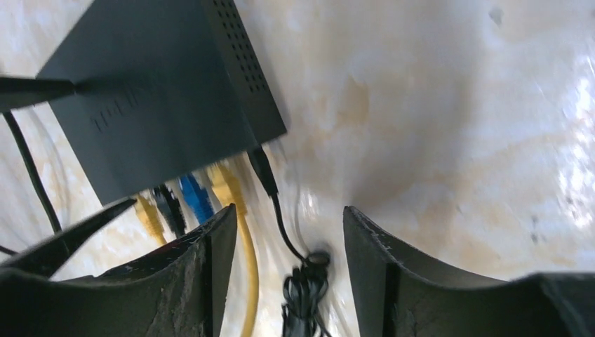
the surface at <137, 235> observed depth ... 26.0 cm
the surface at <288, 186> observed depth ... 16.4 cm
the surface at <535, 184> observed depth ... 11.0 cm
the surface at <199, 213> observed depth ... 18.3 cm
